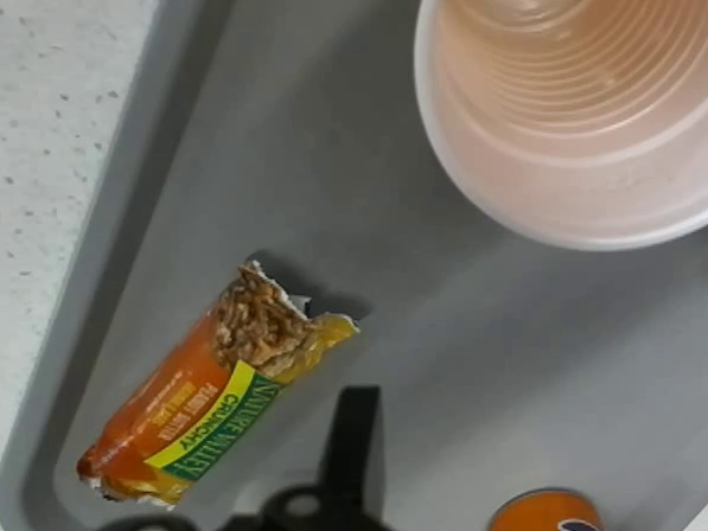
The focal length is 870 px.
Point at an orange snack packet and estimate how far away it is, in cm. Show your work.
Location: (253, 344)
Edges: (167, 357), (249, 427)
Span in the image = sqrt((249 - 167)^2 + (427 - 357)^2) = 108 px
Actual span: about 4.2 cm
Distance from the camera = focal length * actual span / span in the image = 870 * 4.2 / 108 = 33.8 cm
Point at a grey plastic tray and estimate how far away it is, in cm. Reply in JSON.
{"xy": [595, 373], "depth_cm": 38.6}
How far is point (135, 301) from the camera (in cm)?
33.4
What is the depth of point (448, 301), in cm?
35.3
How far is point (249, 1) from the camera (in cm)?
27.6
